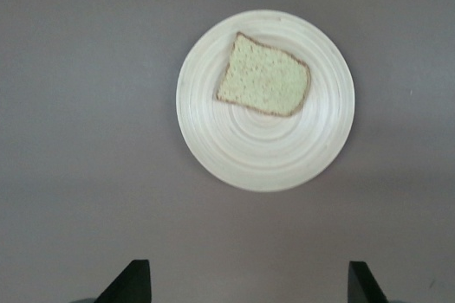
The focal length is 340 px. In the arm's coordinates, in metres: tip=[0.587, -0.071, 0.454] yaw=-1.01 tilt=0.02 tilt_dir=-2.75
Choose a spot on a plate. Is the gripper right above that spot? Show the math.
Plate: pixel (256, 151)
Where the gripper would land: (266, 162)
Offset right in the picture ≈ -0.016 m
Offset up in the picture ≈ 0.020 m
Picture right, in the arm's axes = (cos(yaw), sin(yaw)) = (cos(-1.01), sin(-1.01)) = (0.532, -0.847)
Picture up, in the arm's axes = (-sin(yaw), cos(yaw)) = (0.847, 0.532)
Move = offset right * picture right + offset up * picture up = -0.016 * (0.532, -0.847) + 0.020 * (0.847, 0.532) = (0.008, 0.024) m
New position = tip + move = (0.587, -0.071) + (0.008, 0.024) = (0.595, -0.047) m
Distance to move = sqrt(0.008^2 + 0.024^2) = 0.025 m
Lined up (within 0.02 m)? 0.025 >= 0.02, so no
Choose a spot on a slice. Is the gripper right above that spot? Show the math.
Slice: pixel (266, 80)
Where the gripper would land: (266, 162)
Offset right in the picture ≈ 0.003 m
Offset up in the picture ≈ 0.140 m
Picture right, in the arm's axes = (cos(yaw), sin(yaw)) = (cos(-1.01), sin(-1.01)) = (0.532, -0.847)
Picture up, in the arm's axes = (-sin(yaw), cos(yaw)) = (0.847, 0.532)
Move = offset right * picture right + offset up * picture up = 0.003 * (0.532, -0.847) + 0.140 * (0.847, 0.532) = (0.120, 0.072) m
New position = tip + move = (0.587, -0.071) + (0.120, 0.072) = (0.707, 0.001) m
Distance to move = sqrt(0.120^2 + 0.072^2) = 0.140 m
Lined up (within 0.02 m)? 0.140 >= 0.02, so no
